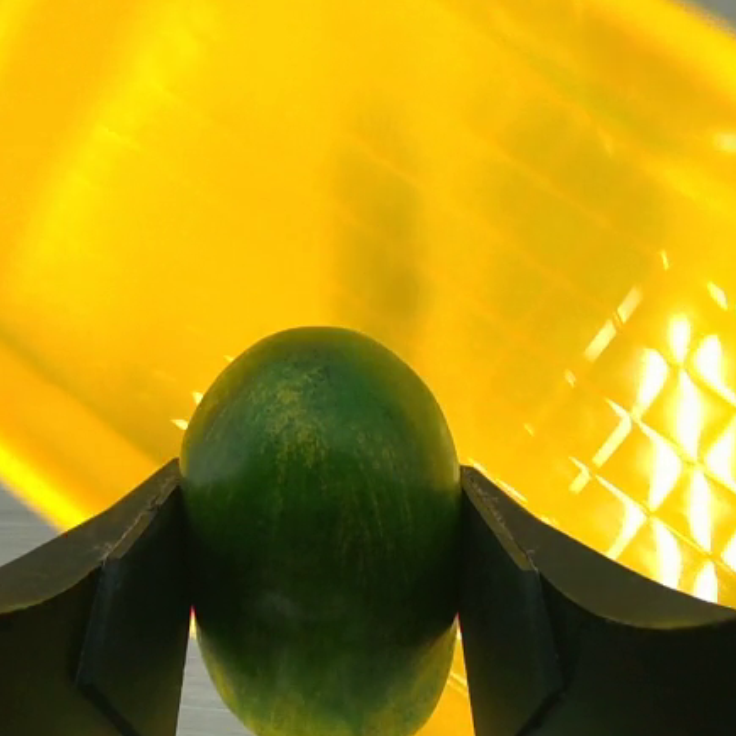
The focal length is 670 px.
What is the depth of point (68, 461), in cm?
26.4
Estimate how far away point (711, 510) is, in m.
0.255
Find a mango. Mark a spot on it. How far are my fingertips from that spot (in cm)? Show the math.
Where the fingertips would meet: pixel (328, 481), depth ≈ 14.9 cm
Mango: pixel (322, 521), depth ≈ 10.7 cm
Forward = object depth - fingertip depth = 10.7 - 14.9 = -4.2 cm
Right of the fingertips ≈ 0.0 cm
Down from the fingertips ≈ 0.1 cm
Straight-line distance = √(forward² + right² + down²) = √((-4.2)² + 0.0² + 0.1²) = 4.2 cm
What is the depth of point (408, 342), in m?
0.274
